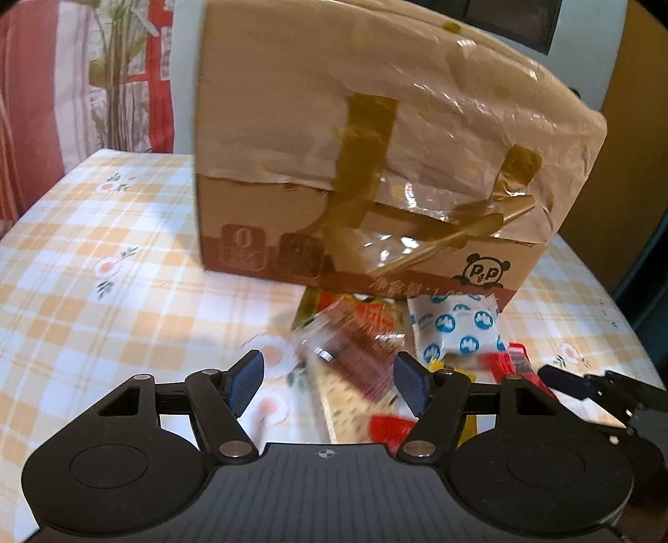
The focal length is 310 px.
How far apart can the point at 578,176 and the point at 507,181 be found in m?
0.07

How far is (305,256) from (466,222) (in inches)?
4.79

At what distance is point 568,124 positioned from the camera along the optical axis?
0.474 feet

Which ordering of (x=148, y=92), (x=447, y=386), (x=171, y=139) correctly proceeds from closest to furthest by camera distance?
(x=447, y=386) < (x=148, y=92) < (x=171, y=139)

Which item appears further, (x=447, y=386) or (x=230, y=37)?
(x=230, y=37)

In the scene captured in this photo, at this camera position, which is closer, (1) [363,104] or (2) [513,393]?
(2) [513,393]

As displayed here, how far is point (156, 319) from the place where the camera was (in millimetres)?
210

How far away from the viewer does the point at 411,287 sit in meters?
0.26

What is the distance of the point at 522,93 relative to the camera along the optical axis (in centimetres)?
13.8

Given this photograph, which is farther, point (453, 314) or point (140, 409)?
point (453, 314)

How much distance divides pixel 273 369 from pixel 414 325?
0.11 metres

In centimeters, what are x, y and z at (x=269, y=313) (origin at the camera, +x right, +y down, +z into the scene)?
(-4.4, 2.4, 23.6)

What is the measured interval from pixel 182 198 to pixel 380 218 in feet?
0.81

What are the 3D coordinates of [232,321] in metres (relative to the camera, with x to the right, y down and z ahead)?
(-0.070, 0.029, 0.224)

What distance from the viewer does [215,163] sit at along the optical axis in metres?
0.19

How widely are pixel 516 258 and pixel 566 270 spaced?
26.6 centimetres

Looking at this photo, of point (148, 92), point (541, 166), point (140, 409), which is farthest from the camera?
point (148, 92)

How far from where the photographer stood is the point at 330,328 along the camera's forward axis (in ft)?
0.69

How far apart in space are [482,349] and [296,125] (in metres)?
0.20

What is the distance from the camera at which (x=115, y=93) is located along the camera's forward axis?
1.382 feet

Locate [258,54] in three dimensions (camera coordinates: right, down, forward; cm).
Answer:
(-3.8, -12.8, 13.7)

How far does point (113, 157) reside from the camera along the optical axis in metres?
0.40

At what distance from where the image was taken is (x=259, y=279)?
26.0 centimetres
